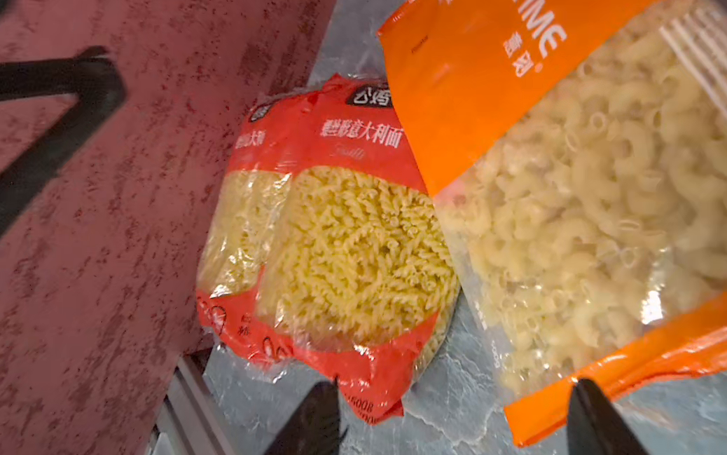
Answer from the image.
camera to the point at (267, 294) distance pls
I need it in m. The depth is 0.349 m.
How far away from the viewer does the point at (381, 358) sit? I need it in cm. Looks like 28.0 cm.
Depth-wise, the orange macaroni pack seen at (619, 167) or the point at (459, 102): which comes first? The orange macaroni pack seen at (619, 167).
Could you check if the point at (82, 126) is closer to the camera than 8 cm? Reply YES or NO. NO
